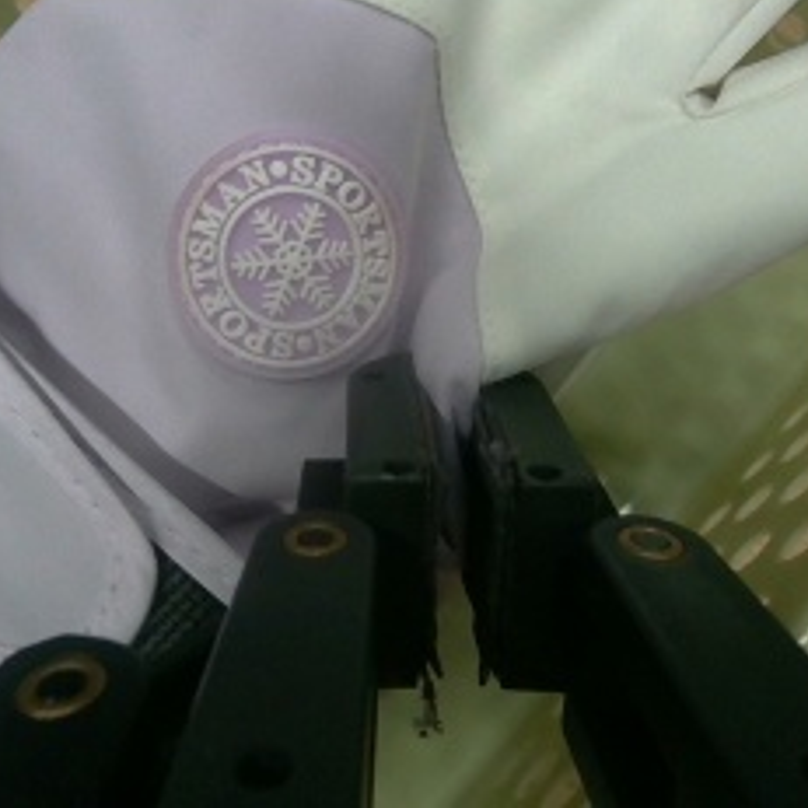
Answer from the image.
For someone standing behind the camera and looking the same way, is the glove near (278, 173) to their left or right?
Answer: left
Assuming x increases rightward, does the glove have a smaller x-coordinate than the image's centre pixel?
Answer: yes
